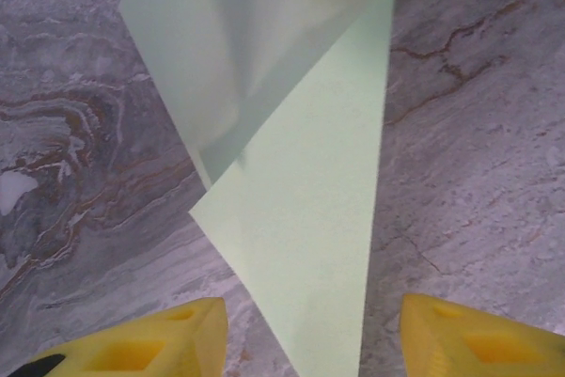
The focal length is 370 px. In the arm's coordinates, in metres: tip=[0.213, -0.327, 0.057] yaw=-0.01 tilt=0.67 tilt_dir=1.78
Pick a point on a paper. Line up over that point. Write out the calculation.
Paper: at (228, 31)
Where the gripper would land: (329, 297)
Gap right in the image ≈ -0.037 m
Gap up in the image ≈ 0.102 m
Image right, in the arm's axes = (cos(yaw), sin(yaw)) = (cos(-0.01), sin(-0.01)) = (1.000, -0.010)
Image up, in the arm's axes = (-sin(yaw), cos(yaw)) = (0.010, 1.000)
Move = gap right × image right + gap up × image up = -0.037 × (1.000, -0.010) + 0.102 × (0.010, 1.000) = (-0.036, 0.102) m
Target = tip + move = (0.213, -0.327) + (-0.036, 0.102) = (0.177, -0.225) m
Length of the move = √((-0.036)² + 0.102²) = 0.108 m
Lined up to begin with (within 0.02 m)? 0.108 ≥ 0.02, so no
